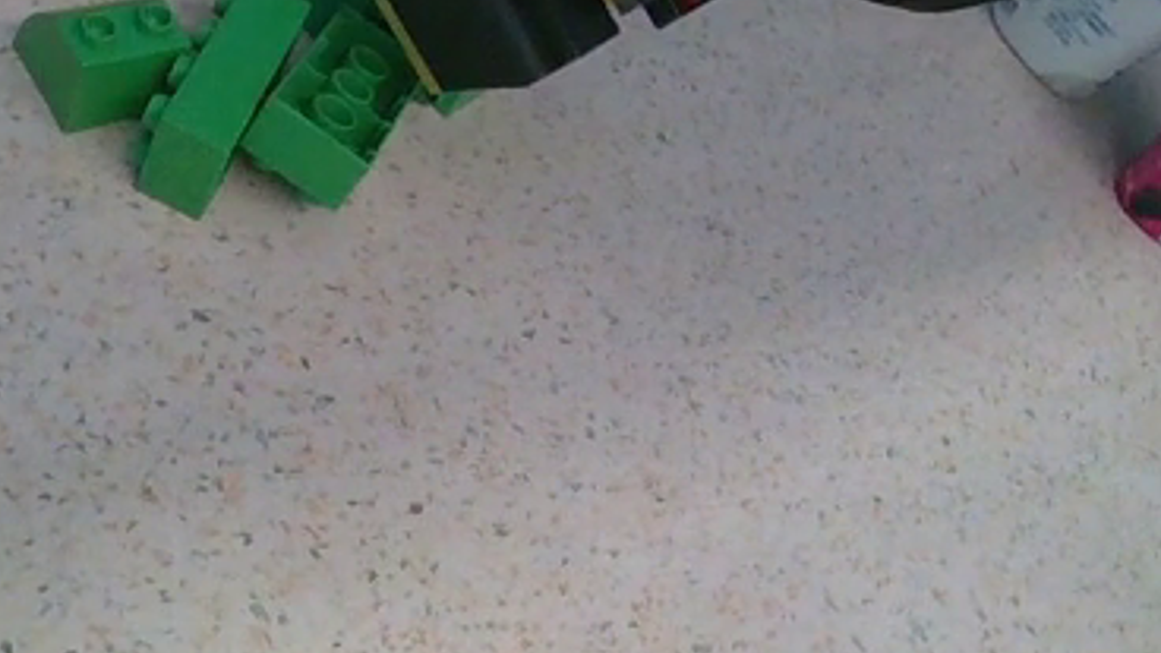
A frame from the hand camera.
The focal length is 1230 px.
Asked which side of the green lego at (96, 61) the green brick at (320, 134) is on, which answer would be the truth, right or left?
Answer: right
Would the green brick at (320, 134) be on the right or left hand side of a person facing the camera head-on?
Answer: right
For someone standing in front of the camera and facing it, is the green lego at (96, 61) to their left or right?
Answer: right
